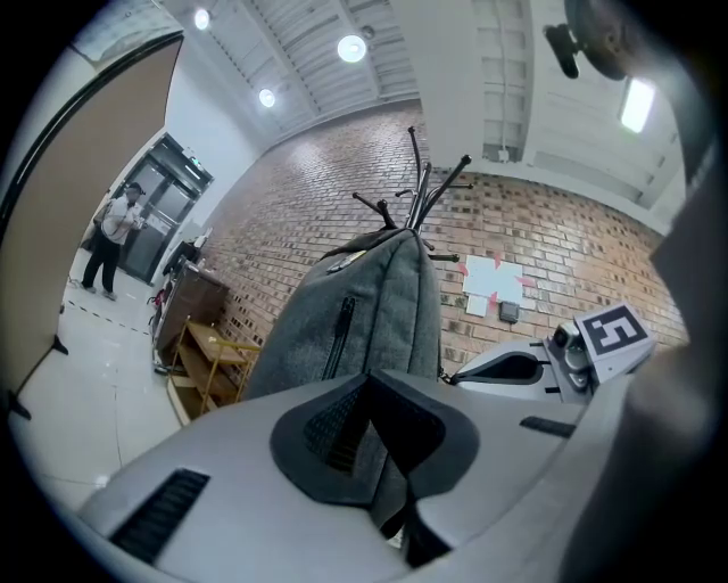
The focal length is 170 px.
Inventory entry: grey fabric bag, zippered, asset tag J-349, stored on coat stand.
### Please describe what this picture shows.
A fisheye view shows a grey gripper in front of a grey fabric bag hanging on a black coat stand, with a brick wall behind it and a person standing near a door on the left.

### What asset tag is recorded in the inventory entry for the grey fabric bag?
The recorded asset tag is J-349.

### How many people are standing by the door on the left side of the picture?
One person is standing by the door.

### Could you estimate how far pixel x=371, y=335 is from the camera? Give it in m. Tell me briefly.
Roughly 0.17 m.

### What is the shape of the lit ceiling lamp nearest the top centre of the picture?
Round

